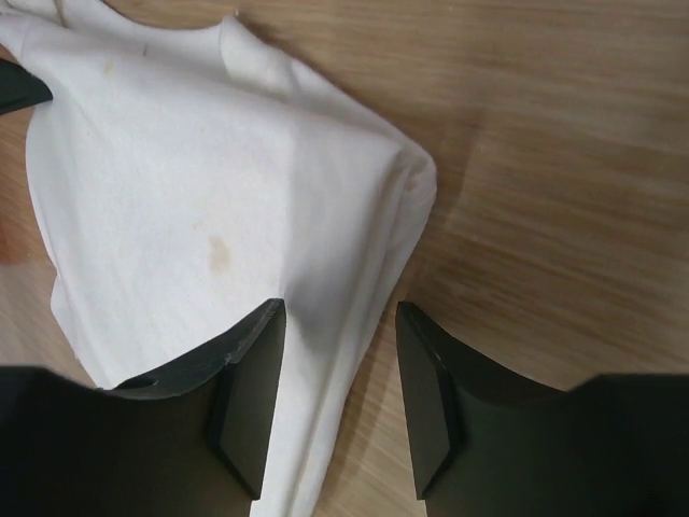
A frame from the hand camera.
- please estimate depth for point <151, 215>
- 20.6 centimetres
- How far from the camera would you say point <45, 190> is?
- 27.0 centimetres
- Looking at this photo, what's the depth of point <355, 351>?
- 15.9 centimetres
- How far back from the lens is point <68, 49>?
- 21.3 centimetres
